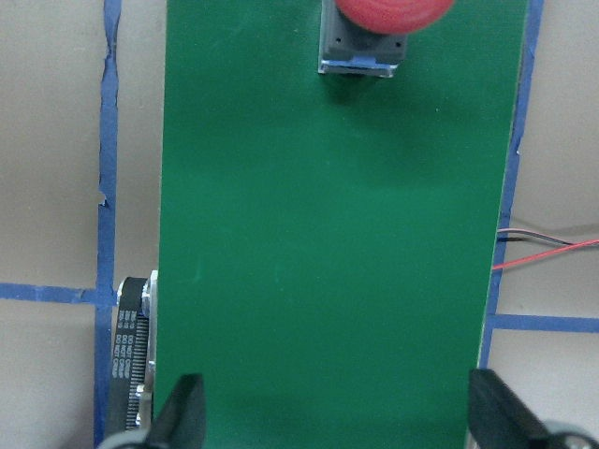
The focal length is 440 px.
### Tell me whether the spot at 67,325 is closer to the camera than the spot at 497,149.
no

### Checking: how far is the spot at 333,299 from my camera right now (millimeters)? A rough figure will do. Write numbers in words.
one hundred ninety-six millimetres

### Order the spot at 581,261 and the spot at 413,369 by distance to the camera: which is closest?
the spot at 413,369

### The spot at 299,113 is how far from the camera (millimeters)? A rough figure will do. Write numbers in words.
one hundred eighty-three millimetres

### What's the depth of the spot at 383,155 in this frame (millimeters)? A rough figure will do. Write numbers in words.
one hundred eighty-eight millimetres

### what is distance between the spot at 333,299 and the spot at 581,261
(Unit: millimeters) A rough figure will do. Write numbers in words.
one hundred seventy-eight millimetres

